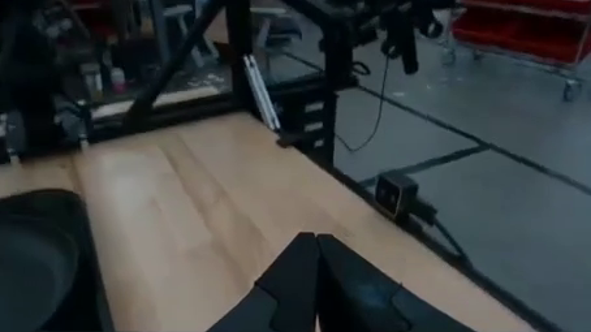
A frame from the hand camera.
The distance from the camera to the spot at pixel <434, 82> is 339.9 centimeters.
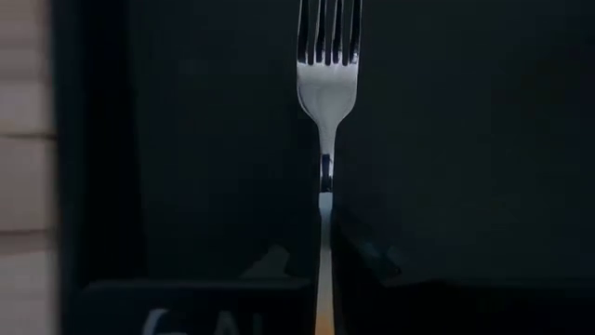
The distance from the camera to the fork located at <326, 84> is 12.0 centimeters.
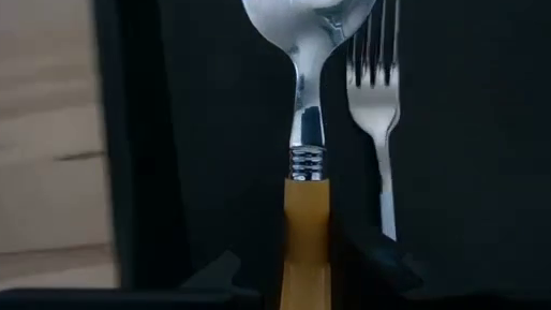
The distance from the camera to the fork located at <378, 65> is 15.3 centimeters.
